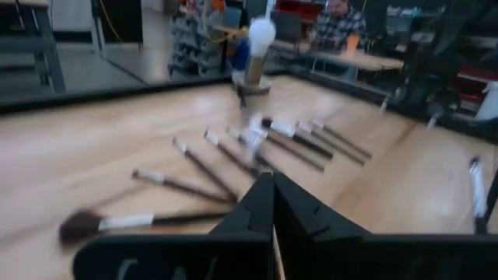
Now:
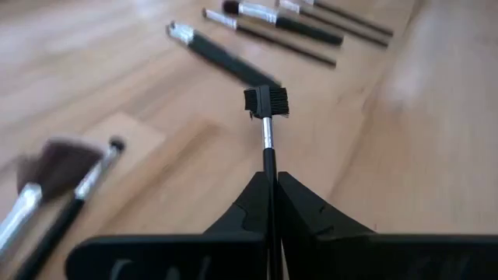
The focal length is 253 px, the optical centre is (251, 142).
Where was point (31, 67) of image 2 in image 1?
[150, 141]
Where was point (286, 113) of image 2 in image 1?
hidden
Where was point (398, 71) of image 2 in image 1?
[365, 181]
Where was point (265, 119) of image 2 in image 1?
hidden
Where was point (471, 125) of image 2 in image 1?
[401, 222]
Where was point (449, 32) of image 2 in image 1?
[415, 162]
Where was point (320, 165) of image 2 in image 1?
hidden
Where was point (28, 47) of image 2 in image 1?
[149, 130]
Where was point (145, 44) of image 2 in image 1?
[211, 139]
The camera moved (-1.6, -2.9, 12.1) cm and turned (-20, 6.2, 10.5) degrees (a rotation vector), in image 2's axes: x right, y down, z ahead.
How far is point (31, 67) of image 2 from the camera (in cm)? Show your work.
In image 1: (150, 141)
Lens distortion: small
Without the rotation = (150, 141) rotated by (20, -6.2, -10.5) degrees = (103, 71)
Parallax in x = 103 − 31 = 72 px
Pixels from centre = 103 − 251 = -148 px
Depth = (focal length × move right − pixels from centre × move ahead) ÷ parallax = (253 × (-1.6) − (-148) × 12.1) ÷ 72 = (-404.8 − (-1790.8)) ÷ 72 = 1386 ÷ 72 = 19.2 cm
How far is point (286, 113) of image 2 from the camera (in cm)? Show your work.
In image 1: hidden, so can't triangulate
Estimated depth ≈ 13.9 cm
